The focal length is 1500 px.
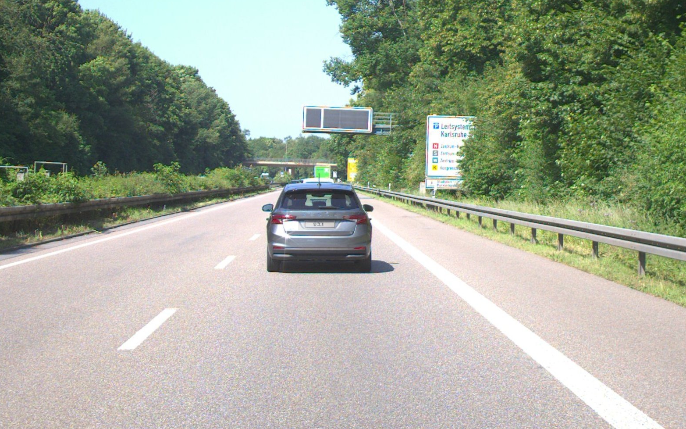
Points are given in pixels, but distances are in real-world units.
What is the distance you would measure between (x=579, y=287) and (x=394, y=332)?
7218 mm

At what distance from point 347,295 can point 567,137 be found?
112 feet

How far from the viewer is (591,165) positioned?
4350cm

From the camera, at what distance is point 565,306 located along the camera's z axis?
18355mm

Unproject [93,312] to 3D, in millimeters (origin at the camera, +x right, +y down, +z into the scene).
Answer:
(-2833, 1110, 17048)

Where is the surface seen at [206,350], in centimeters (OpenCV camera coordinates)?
(-122, 121, 1350)

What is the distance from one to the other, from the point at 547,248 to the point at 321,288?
1286 cm

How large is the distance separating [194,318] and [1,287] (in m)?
5.40

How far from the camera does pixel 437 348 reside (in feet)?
45.8

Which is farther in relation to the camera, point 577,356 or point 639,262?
point 639,262

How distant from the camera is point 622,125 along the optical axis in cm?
4063

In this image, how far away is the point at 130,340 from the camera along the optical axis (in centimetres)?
1418

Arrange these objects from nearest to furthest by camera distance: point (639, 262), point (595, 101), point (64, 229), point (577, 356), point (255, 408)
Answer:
1. point (255, 408)
2. point (577, 356)
3. point (639, 262)
4. point (64, 229)
5. point (595, 101)

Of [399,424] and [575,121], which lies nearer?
[399,424]

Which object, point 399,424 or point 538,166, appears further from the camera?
point 538,166

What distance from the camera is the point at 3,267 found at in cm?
2538

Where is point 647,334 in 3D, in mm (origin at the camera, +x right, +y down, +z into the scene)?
(3078, 1207, 15185)

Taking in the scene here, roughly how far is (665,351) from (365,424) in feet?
16.5

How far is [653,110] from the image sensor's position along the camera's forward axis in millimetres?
39399

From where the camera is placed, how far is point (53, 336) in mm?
14544

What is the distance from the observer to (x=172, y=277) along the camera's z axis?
23.4 metres

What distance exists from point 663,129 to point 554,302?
1795 centimetres

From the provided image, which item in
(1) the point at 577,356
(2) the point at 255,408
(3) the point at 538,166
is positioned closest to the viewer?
(2) the point at 255,408
